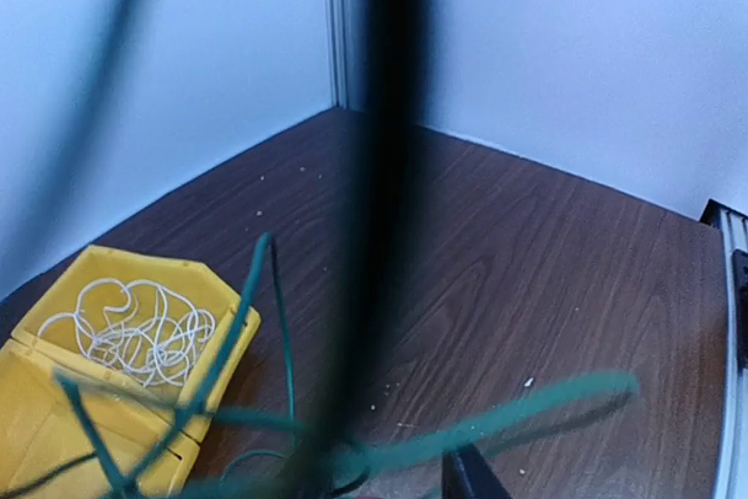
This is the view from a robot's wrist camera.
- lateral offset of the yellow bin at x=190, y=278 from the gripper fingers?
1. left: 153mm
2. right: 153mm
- 1. left: 153mm
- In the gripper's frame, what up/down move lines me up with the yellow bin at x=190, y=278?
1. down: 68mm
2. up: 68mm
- 1. down: 68mm
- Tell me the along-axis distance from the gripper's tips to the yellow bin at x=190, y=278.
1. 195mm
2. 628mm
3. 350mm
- 1. 195mm
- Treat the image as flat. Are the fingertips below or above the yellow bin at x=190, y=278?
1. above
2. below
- 2. below
